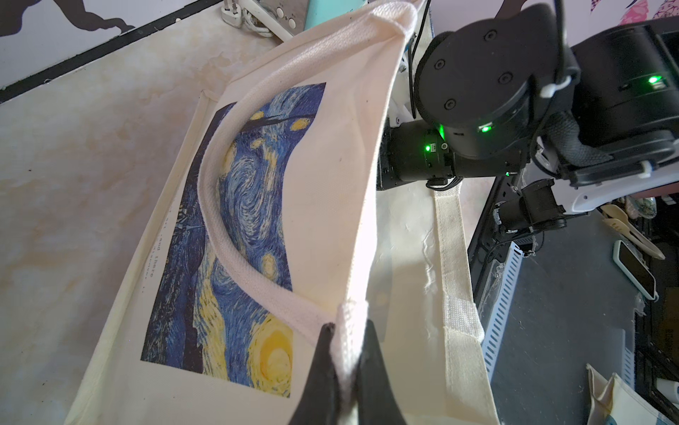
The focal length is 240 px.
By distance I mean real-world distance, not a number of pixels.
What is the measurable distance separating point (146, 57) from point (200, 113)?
12.8 cm

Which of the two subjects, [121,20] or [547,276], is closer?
[121,20]

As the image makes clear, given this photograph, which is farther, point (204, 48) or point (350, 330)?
point (204, 48)

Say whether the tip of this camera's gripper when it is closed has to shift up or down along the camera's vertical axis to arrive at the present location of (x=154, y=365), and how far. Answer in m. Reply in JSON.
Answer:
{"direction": "down", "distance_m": 0.079}

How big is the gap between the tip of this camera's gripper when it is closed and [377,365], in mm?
27

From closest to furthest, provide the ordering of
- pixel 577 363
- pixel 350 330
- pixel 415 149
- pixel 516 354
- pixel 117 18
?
1. pixel 350 330
2. pixel 415 149
3. pixel 117 18
4. pixel 516 354
5. pixel 577 363

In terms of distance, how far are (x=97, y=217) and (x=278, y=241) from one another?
31.4 centimetres

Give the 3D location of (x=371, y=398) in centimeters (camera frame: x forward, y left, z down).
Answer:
(6.1, -0.8, 4.7)

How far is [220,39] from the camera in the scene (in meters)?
0.45

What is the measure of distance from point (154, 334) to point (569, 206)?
593 mm

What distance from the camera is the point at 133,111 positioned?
362mm

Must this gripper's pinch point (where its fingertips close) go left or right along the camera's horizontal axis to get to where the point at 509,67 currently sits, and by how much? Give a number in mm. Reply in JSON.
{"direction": "right", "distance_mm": 89}

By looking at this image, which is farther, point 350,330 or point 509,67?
point 509,67

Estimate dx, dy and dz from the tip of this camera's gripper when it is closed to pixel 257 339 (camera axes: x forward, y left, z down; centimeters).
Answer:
(6.5, 5.7, 3.5)

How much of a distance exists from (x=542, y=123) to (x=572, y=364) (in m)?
0.62

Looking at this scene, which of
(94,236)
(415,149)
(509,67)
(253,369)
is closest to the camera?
(509,67)

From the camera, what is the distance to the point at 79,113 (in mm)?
337

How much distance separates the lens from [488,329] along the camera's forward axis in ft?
1.49

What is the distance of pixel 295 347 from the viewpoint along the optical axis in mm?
142

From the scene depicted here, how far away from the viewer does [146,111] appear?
1.207 ft

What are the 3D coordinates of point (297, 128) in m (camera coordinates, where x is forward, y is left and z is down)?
(0.180, 0.033, -0.054)

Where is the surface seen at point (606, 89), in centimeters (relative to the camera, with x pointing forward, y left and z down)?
(14.3, -16.1, -6.5)

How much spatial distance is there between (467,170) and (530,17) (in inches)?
4.11

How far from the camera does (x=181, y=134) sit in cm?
37.5

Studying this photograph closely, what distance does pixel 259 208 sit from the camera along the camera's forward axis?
18.2cm

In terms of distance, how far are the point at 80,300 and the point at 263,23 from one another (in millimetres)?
504

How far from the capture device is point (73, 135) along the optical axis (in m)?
0.33
